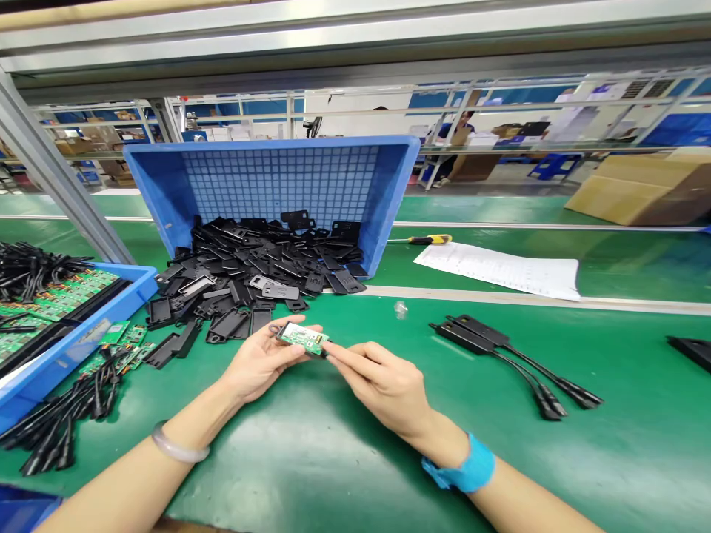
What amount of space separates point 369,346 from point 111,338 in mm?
392

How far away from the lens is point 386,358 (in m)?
0.268

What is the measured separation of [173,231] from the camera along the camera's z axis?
43.3 cm

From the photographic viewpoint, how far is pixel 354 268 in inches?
22.56

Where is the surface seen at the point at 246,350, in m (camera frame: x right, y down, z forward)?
(-0.131, 0.139, 0.265)

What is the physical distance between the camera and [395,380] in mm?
238

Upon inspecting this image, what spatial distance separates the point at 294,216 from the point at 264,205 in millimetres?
88

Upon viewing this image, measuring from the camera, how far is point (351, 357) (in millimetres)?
260

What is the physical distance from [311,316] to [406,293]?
211 millimetres

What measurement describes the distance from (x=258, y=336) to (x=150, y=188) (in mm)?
416

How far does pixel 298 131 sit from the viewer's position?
129.36 inches

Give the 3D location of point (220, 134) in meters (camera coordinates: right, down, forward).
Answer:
(-1.682, -2.289, 2.652)

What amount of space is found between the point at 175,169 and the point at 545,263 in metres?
0.942

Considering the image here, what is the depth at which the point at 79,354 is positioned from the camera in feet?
0.790

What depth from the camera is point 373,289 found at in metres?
0.542

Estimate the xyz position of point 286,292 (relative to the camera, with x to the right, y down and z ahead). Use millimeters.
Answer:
(-130, 67, 441)

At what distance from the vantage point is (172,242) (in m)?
0.435
